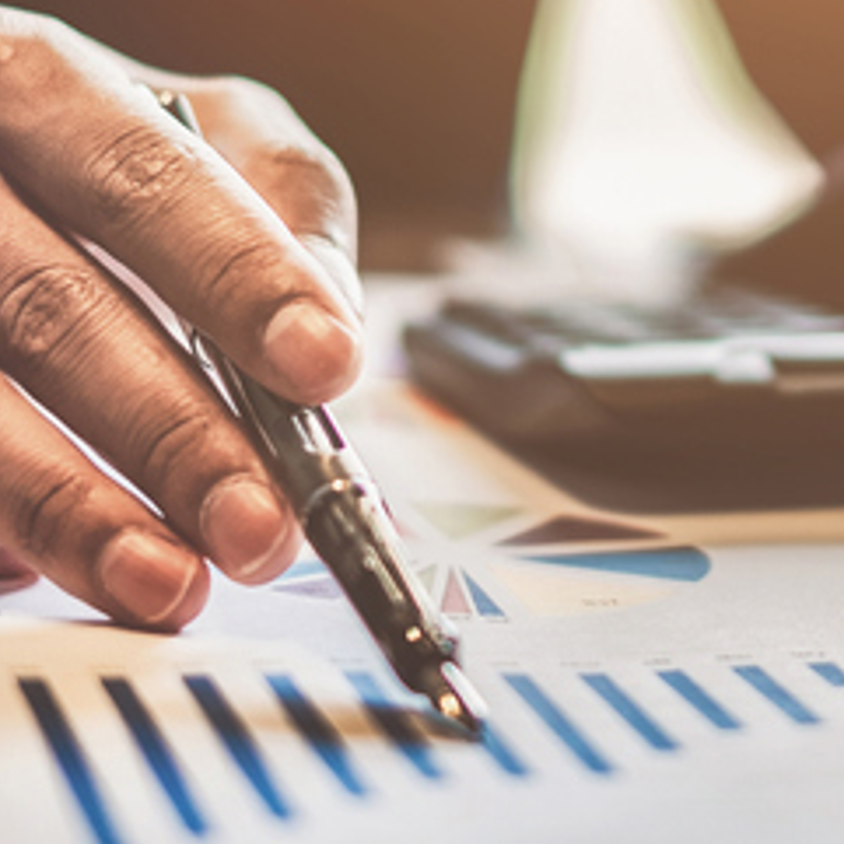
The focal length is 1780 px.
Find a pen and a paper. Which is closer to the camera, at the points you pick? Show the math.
Pen: pixel (344, 520), depth ≈ 28.9 cm
Paper: pixel (593, 758), depth ≈ 25.3 cm
Depths: 25.3 < 28.9
Closer: paper
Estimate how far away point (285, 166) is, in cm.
39.3
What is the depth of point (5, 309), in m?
0.333
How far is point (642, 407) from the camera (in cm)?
38.9
